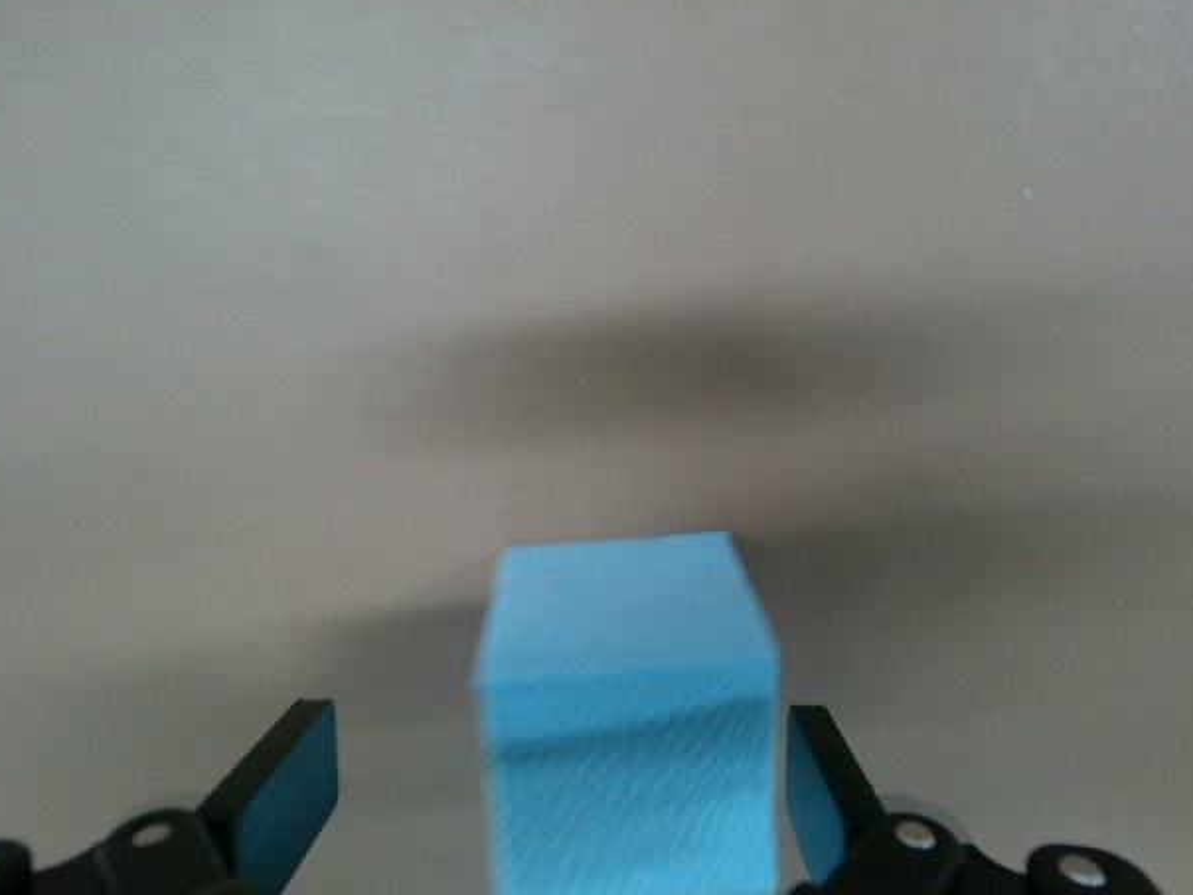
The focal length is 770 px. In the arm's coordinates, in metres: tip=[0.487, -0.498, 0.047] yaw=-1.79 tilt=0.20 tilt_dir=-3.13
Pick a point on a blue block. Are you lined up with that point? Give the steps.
Blue block: pixel (627, 720)
Going straight down, the gripper lands at: (564, 718)
Offset right in the image ≈ 0.012 m
Offset up in the image ≈ 0.016 m
Image right, in the arm's axes = (cos(yaw), sin(yaw)) = (cos(-1.79), sin(-1.79)) = (-0.217, -0.976)
Image up, in the arm's axes = (-sin(yaw), cos(yaw)) = (0.976, -0.217)
Move = offset right * image right + offset up * image up = 0.012 * (-0.217, -0.976) + 0.016 * (0.976, -0.217) = (0.013, -0.015) m
Goal = tip + move = (0.487, -0.498) + (0.013, -0.015) = (0.500, -0.513) m
Distance to move = sqrt(0.013^2 + (-0.015)^2) = 0.01985 m
Lined up (within 0.02 m)? 0.01985 < 0.02, so yes
